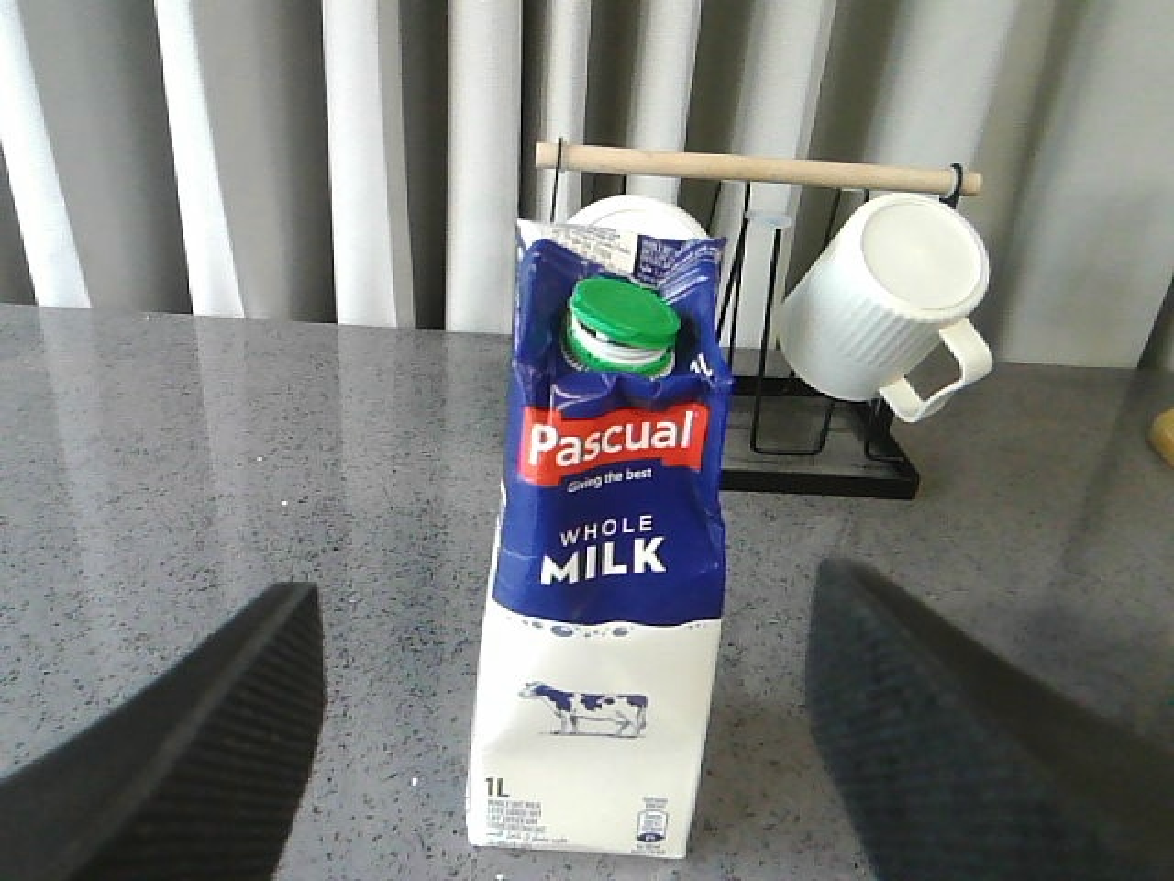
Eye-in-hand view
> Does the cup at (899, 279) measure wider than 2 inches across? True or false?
True
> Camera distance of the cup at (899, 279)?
~17.4 inches
